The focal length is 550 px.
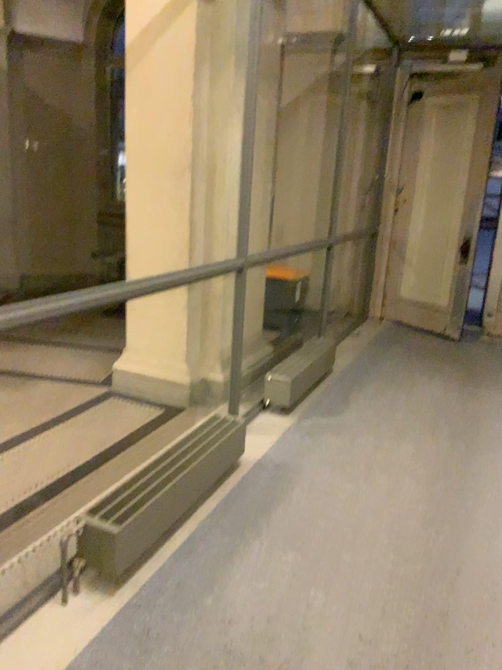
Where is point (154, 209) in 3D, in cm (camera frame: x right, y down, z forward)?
(-68, -84, 394)

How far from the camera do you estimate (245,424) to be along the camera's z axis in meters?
3.79

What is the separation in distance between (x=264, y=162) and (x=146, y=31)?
4.58ft

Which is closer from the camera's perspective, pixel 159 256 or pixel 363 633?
pixel 363 633

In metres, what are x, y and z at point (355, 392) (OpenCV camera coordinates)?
(0.91, 0.56, 4.80)

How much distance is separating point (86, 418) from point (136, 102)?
225 cm

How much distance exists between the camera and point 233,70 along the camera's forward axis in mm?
3744

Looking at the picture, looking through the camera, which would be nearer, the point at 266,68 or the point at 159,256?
the point at 159,256

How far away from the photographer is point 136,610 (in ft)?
7.17

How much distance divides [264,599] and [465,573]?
3.15 feet

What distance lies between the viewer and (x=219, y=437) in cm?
313

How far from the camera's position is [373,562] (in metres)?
2.57

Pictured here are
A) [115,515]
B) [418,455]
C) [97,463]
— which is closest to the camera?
[115,515]

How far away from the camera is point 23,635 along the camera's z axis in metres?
2.01

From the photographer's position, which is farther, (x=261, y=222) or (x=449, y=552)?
(x=261, y=222)

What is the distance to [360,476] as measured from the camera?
337 cm

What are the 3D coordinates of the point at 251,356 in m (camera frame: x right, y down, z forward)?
(0.01, 0.24, 4.70)

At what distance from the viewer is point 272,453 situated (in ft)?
11.8

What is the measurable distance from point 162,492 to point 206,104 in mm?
2595

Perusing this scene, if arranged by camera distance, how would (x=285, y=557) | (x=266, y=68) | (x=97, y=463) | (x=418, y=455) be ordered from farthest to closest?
(x=266, y=68) > (x=418, y=455) > (x=97, y=463) > (x=285, y=557)

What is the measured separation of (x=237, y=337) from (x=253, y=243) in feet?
4.62

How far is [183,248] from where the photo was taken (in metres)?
4.02

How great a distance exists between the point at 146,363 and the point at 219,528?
1725mm
